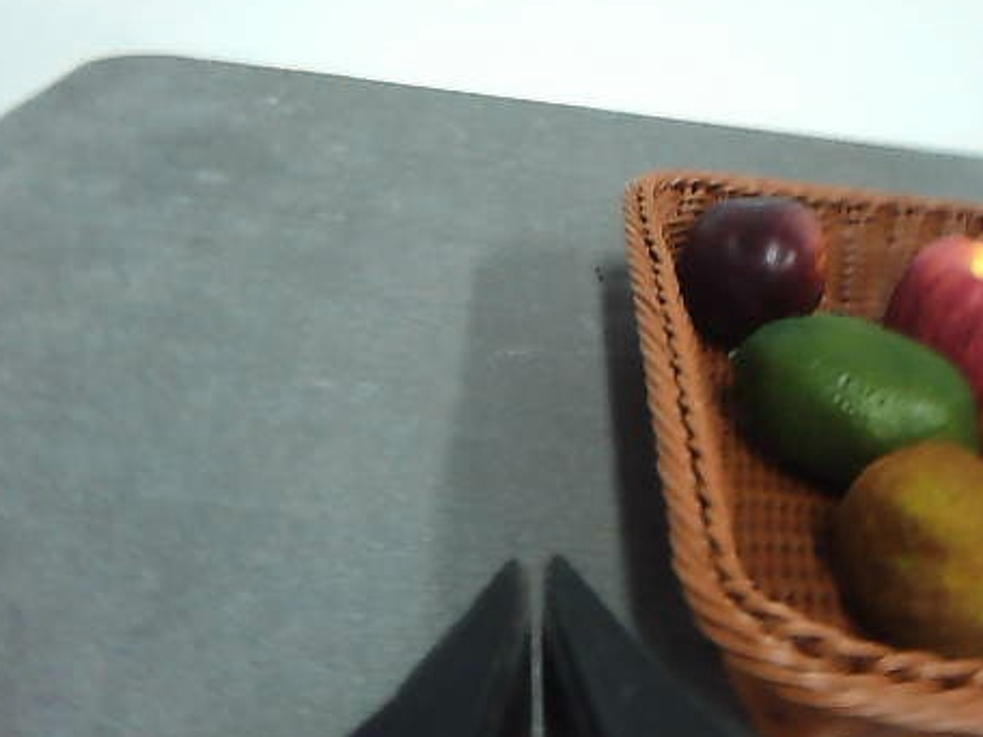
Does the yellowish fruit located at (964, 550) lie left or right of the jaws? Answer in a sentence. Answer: In the photo, the yellowish fruit located at (964, 550) is found to the right of the gripper.
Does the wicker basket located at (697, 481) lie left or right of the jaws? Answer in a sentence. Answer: In the photo, the wicker basket located at (697, 481) is found to the right of the gripper.
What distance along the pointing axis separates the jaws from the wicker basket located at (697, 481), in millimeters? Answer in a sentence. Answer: Along the gripper's pointing direction, the wicker basket located at (697, 481) lies ahead of the fingertips by 119 mm.
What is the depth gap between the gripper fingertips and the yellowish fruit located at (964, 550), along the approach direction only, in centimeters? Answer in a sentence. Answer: For the fingertips to be even with the yellowish fruit located at (964, 550), the arm must advance 11.5 cm.
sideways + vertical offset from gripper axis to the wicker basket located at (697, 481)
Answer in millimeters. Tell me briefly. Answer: Go 40 mm to the right and 49 mm down.
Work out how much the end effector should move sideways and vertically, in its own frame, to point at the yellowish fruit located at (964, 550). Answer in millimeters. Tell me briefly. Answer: Shift 109 mm to the right and 66 mm down.
